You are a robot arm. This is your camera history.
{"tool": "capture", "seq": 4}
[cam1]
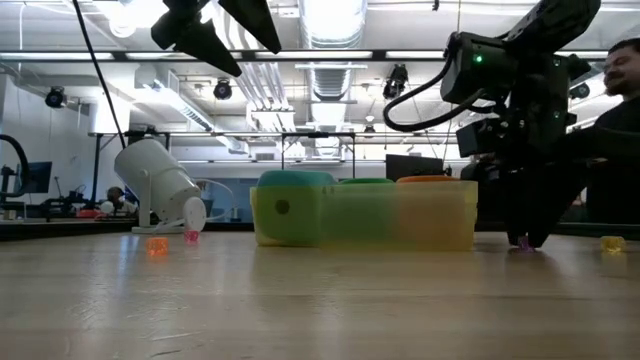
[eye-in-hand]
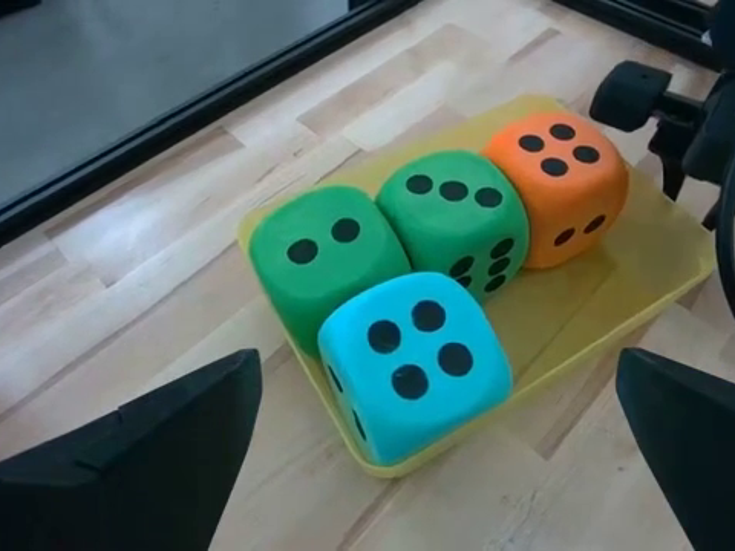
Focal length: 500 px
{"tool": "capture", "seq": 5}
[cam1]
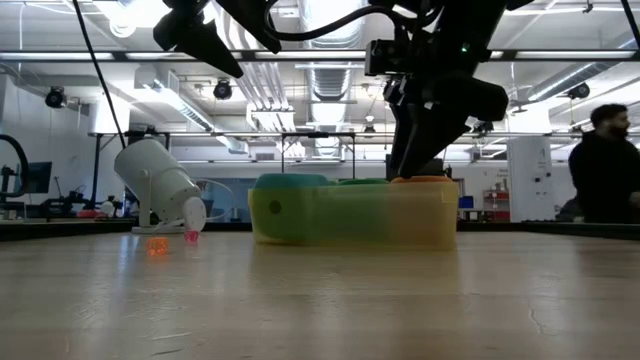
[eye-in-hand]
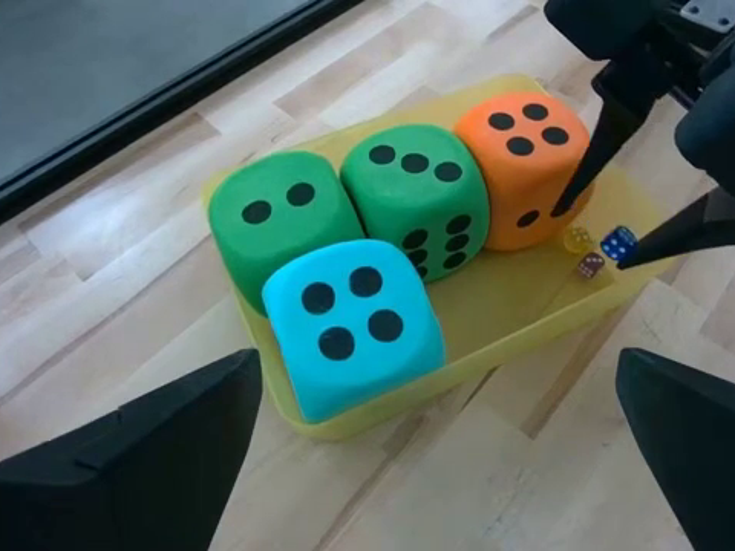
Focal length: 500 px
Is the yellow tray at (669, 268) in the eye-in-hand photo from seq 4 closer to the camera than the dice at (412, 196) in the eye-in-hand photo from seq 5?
no

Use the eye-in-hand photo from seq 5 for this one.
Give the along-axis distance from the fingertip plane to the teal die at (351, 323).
123 millimeters

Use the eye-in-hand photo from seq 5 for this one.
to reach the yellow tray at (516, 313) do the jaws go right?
yes

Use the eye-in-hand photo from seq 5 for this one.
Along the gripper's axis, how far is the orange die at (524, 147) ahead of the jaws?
223 millimeters

